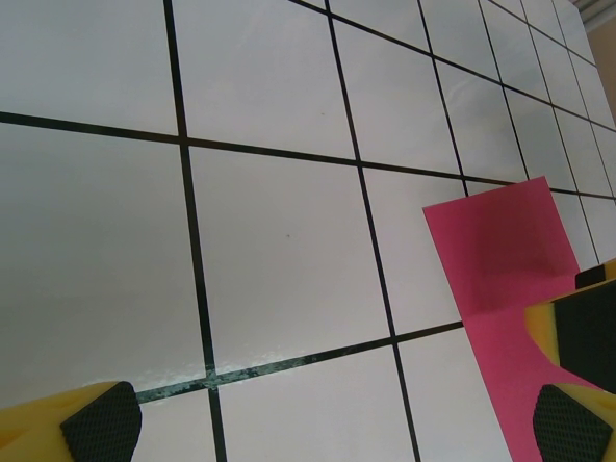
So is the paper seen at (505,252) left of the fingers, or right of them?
Right for the paper seen at (505,252).
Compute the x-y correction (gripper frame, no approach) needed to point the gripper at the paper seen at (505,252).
It's 0.127 meters to the right and 0.063 meters down in the gripper's frame.
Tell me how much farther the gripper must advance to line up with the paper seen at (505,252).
Something like 0.205 meters.
